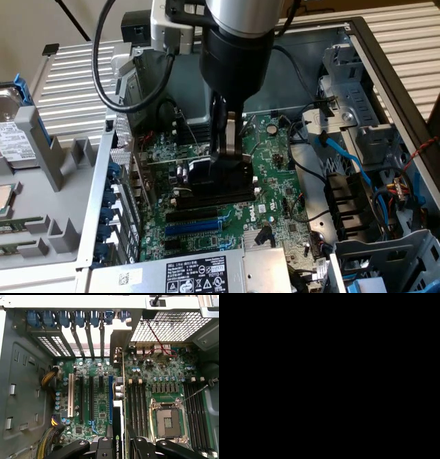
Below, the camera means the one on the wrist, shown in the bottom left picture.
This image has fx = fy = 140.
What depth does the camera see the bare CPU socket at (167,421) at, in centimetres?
28 cm

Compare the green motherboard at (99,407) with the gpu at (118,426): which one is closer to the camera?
the gpu

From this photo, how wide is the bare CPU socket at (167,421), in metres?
0.05 m

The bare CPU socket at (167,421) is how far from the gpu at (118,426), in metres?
0.20 m

